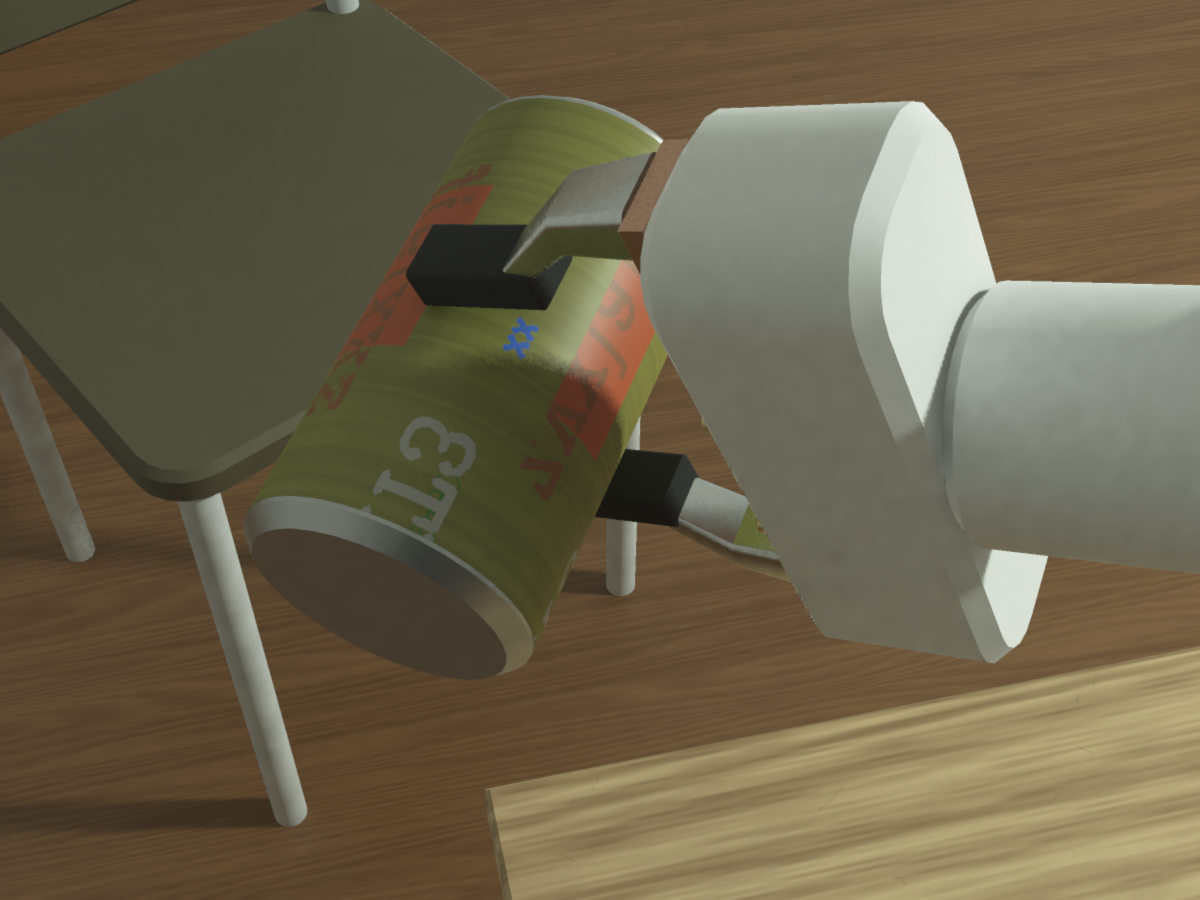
What's the z-distance of the can at (466, 425) from the camera?
Approximately 0.304 m.
Depth to the point at (45, 386), please.
Approximately 1.679 m.
what depth is the point at (434, 353) at
Approximately 0.312 m.
Is distance camera to the point at (836, 541) smaller than 0.7 m?
Yes.
How far away from the viewer does the point at (986, 819) sit?
Approximately 0.619 m.
Quick one: depth of the point at (1101, 624)?
Approximately 1.469 m.
